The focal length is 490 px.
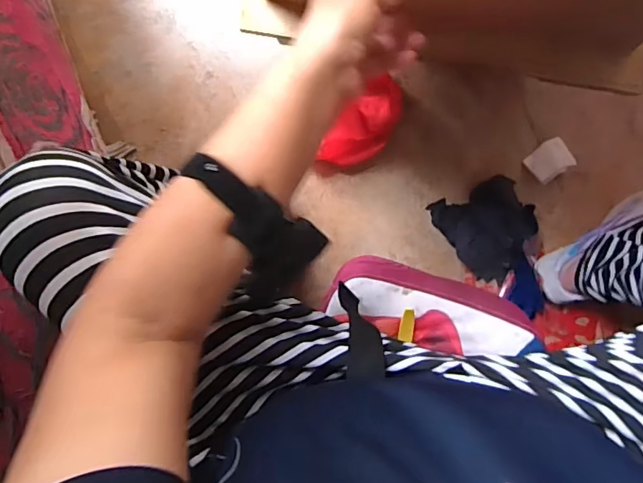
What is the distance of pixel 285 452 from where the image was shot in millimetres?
257

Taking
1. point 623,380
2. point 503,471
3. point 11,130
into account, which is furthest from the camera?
point 11,130

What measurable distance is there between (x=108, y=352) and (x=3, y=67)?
1.526 ft

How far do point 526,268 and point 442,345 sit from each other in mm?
314

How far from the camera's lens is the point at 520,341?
0.53 m

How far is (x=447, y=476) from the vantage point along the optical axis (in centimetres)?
25.3

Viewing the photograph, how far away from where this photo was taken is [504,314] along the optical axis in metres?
0.55

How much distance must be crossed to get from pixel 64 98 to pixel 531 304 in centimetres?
74.6

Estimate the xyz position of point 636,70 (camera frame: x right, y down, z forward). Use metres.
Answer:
(0.328, -0.178, 0.514)

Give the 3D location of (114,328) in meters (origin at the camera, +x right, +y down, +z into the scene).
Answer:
(-0.112, 0.047, 0.268)

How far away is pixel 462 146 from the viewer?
0.82 m

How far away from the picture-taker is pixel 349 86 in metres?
0.34

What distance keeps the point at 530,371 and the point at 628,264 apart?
311 millimetres

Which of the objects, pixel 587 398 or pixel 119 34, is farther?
pixel 119 34

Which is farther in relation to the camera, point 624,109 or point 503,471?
point 624,109

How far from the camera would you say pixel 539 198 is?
79.0cm

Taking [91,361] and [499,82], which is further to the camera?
[499,82]

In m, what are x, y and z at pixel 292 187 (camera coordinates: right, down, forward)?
(-0.019, -0.036, 0.332)

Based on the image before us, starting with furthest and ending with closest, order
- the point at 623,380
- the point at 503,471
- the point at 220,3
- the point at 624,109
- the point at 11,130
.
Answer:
the point at 220,3
the point at 624,109
the point at 11,130
the point at 623,380
the point at 503,471

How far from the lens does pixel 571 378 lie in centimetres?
41.1

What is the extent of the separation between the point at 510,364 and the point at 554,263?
39.0cm

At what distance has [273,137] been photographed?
314mm

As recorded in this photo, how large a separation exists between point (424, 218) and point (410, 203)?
0.04 m
